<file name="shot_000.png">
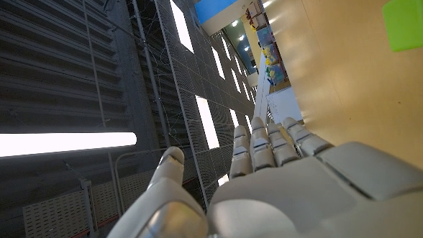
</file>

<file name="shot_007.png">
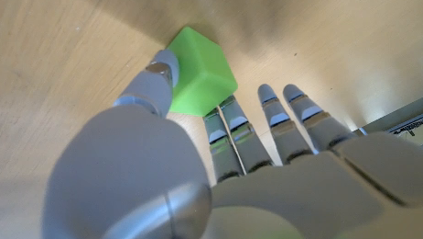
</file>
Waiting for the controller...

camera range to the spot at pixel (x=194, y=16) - 0.12 m
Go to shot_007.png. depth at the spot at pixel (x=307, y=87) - 0.28 m
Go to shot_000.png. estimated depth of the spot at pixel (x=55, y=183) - 1.53 m
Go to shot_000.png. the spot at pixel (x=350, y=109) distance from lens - 0.33 m
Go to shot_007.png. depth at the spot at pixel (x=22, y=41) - 0.10 m
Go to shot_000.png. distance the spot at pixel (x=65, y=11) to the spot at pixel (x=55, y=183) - 2.36 m
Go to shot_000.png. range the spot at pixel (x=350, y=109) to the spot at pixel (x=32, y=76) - 2.92 m
